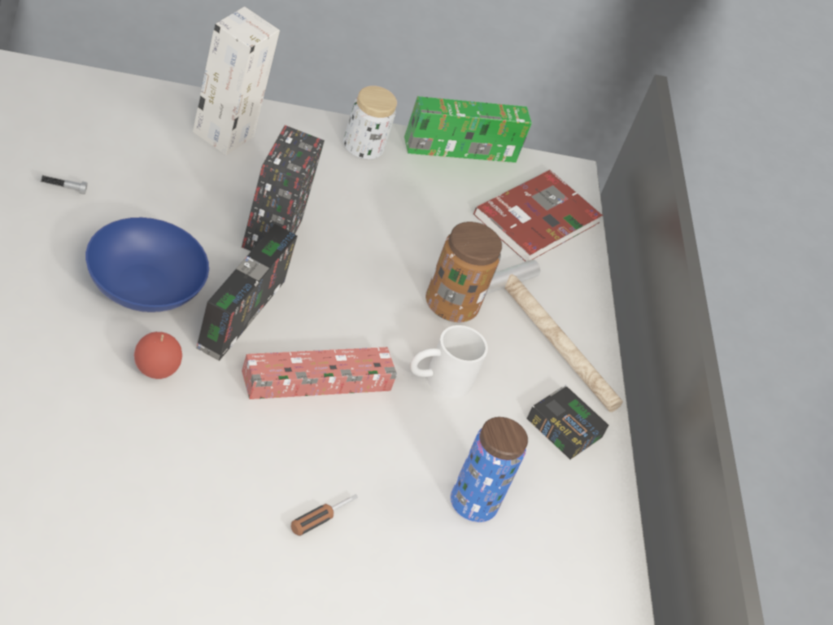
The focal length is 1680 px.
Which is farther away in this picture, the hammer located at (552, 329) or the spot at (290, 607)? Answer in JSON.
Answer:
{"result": "hammer located at (552, 329)"}
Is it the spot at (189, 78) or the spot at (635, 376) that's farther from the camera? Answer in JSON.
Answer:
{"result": "spot at (189, 78)"}
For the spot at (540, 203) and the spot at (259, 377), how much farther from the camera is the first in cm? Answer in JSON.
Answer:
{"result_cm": 41}
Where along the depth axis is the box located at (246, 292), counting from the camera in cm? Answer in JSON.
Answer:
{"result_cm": 223}
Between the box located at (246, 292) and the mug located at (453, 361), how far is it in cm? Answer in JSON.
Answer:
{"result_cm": 29}
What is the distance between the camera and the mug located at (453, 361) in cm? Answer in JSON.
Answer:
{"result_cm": 228}
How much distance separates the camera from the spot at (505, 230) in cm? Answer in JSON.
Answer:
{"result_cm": 256}
